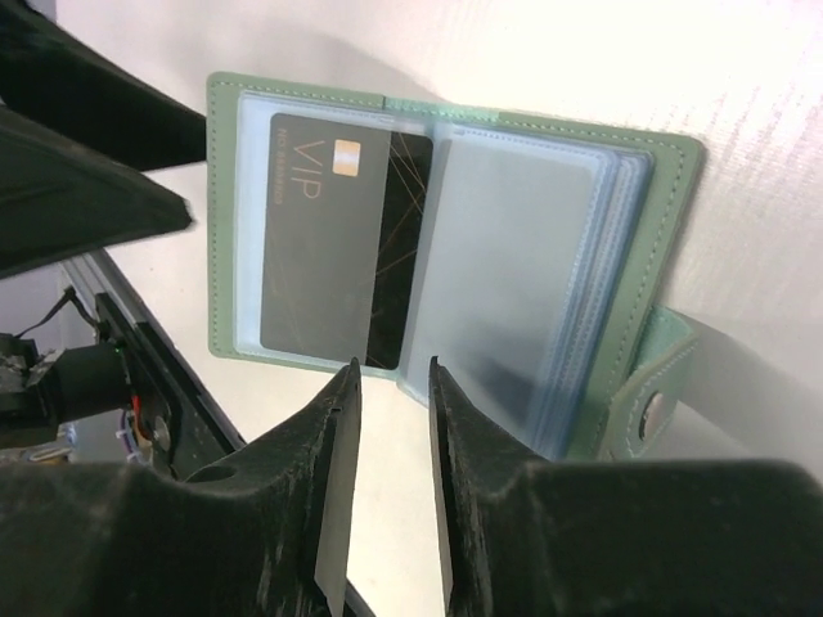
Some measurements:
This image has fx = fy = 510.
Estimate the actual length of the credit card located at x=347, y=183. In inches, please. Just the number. 3.3
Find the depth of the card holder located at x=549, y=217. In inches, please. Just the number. 5.4
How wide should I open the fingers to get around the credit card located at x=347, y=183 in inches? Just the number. 2.1
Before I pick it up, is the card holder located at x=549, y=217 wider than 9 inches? No.
